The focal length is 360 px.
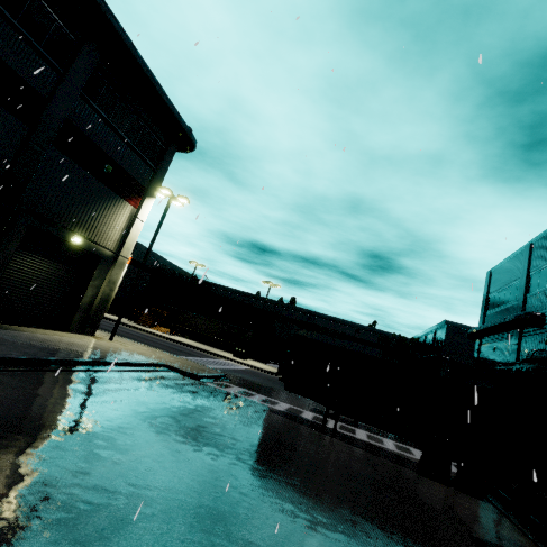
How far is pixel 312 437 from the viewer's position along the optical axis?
14222 mm

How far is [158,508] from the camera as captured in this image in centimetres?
584

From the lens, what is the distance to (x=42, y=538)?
445 cm

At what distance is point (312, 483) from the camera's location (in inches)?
355

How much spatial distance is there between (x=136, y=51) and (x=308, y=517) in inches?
789

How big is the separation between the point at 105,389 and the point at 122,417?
105 inches

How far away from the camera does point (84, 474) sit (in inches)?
243

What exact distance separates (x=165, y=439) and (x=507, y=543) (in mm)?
8672

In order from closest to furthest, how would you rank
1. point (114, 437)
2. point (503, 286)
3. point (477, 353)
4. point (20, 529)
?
1. point (20, 529)
2. point (114, 437)
3. point (503, 286)
4. point (477, 353)

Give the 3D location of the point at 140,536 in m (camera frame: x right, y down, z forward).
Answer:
(-1.70, 3.38, 5.02)

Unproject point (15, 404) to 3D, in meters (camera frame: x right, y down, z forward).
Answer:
(-5.54, 2.79, 8.28)

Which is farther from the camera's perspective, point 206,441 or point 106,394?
point 106,394

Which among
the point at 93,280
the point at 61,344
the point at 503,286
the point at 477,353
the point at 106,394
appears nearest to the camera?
the point at 106,394

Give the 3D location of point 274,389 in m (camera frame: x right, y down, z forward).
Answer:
(0.14, 8.18, 26.45)

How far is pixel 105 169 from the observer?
63.3 feet

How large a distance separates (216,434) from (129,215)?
1582cm

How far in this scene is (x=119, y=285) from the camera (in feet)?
173

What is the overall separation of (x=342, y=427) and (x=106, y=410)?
12635 millimetres

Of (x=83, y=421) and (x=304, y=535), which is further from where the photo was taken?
(x=83, y=421)

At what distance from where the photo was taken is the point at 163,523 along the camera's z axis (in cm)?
546

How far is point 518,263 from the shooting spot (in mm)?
26977

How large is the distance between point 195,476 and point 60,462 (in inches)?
94.9

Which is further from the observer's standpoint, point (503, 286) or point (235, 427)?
point (503, 286)
